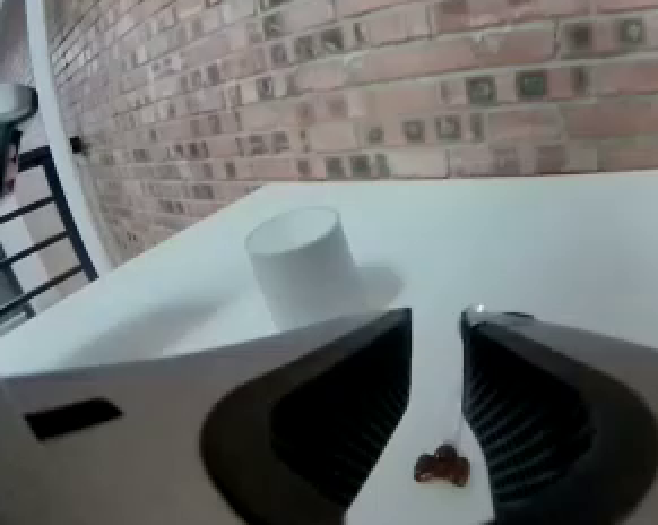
cup pixel	column 299, row 259
viewer distance to the point at column 360, row 241	44.8 centimeters.
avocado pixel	No avocado in this image.
depth to the point at column 200, row 286	45.5 centimeters.
